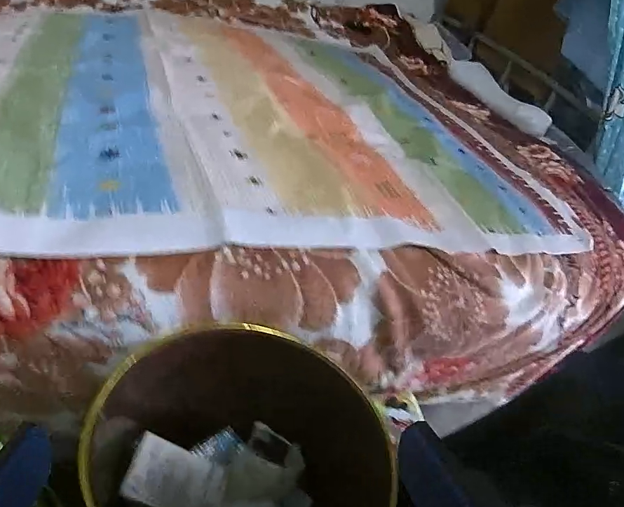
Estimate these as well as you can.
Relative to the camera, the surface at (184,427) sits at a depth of 43 centimeters.
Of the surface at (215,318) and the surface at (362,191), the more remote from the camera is the surface at (362,191).
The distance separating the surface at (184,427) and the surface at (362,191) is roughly 34 centimeters.
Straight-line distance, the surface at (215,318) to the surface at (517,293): 40 centimeters.
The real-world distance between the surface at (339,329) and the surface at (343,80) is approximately 64 centimeters.
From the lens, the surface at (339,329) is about 41 centimeters away.
